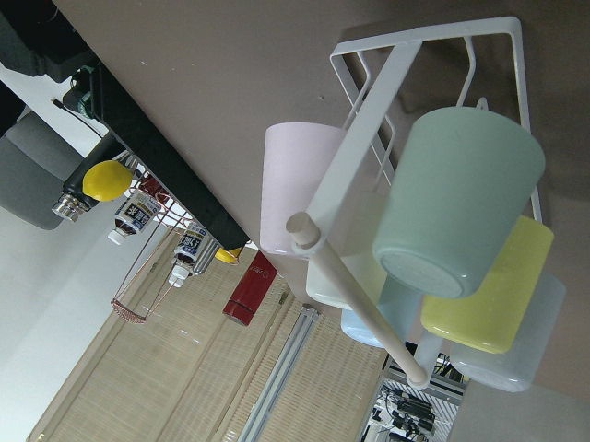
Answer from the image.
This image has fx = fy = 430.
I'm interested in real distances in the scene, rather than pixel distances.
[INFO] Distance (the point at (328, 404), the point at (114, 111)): 1151 mm
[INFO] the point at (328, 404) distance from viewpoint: 1374 mm
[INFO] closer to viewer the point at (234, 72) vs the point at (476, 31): The point at (476, 31)
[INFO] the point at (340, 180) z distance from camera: 235 mm
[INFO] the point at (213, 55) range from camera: 410 mm
